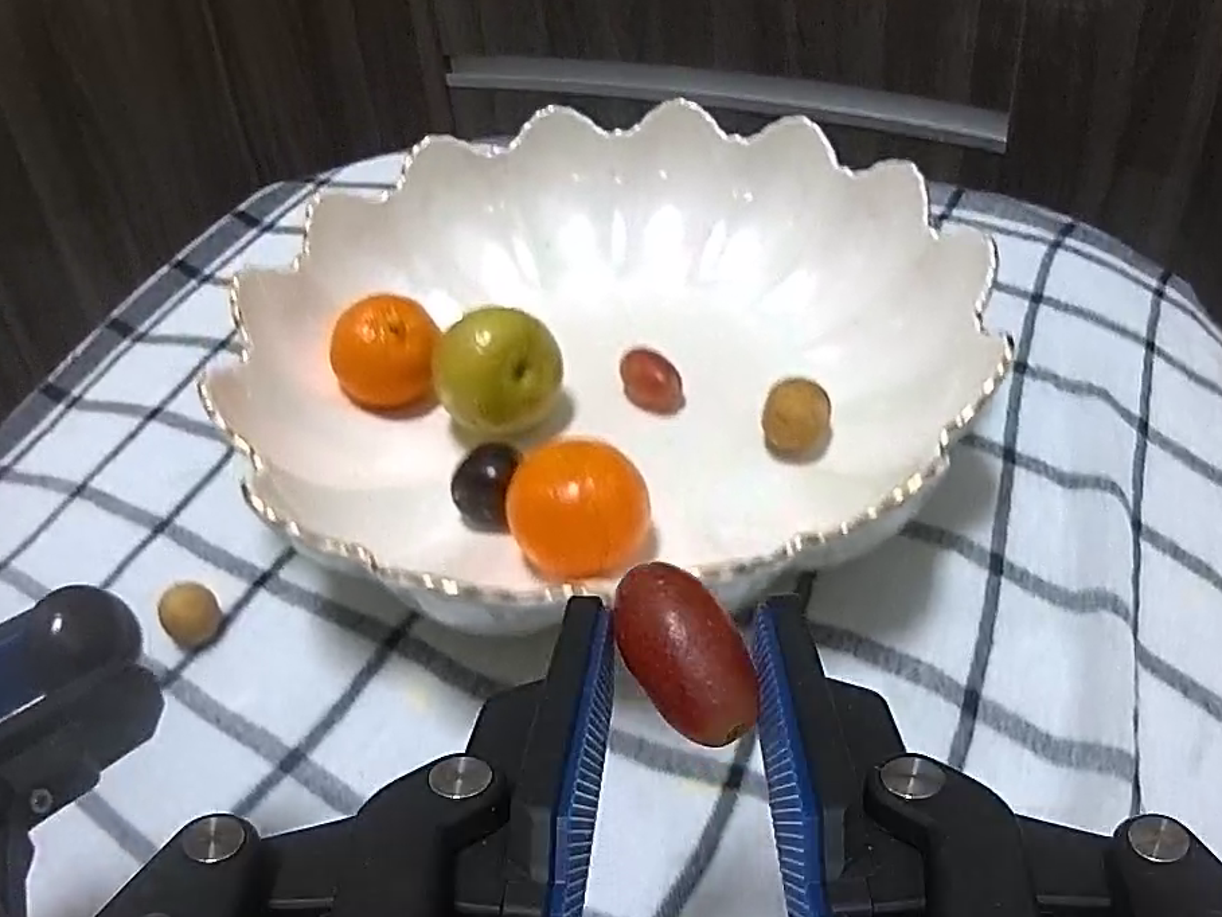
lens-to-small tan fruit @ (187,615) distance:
0.237 m.
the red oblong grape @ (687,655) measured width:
0.016 m.
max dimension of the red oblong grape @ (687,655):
0.030 m.
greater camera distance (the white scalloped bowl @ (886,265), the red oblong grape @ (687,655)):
The white scalloped bowl.
